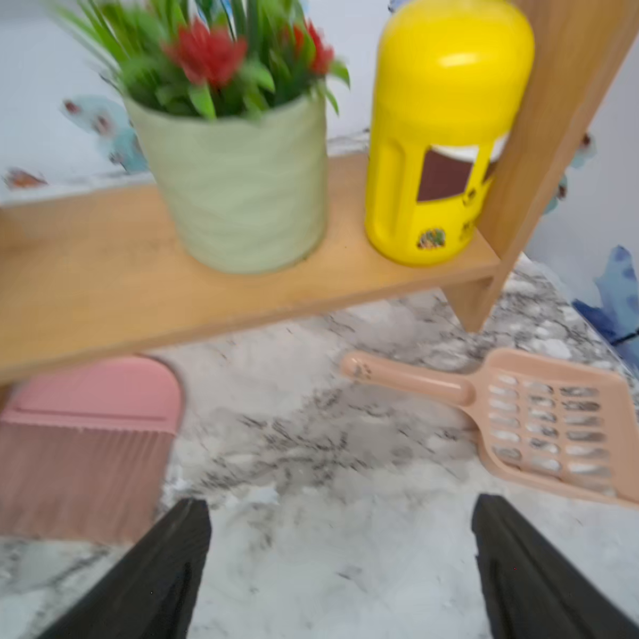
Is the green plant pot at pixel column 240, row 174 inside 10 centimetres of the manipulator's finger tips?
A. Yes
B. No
B.
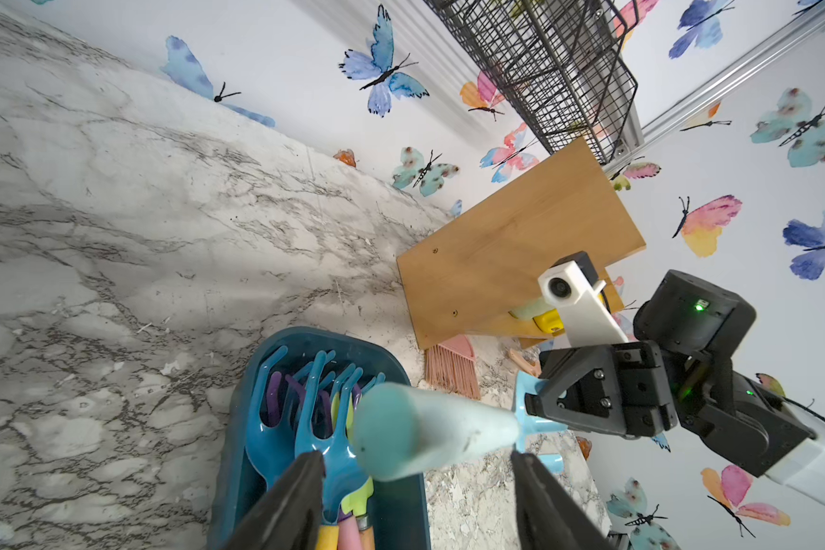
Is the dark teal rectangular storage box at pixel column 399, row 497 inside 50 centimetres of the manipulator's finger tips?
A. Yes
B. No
A.
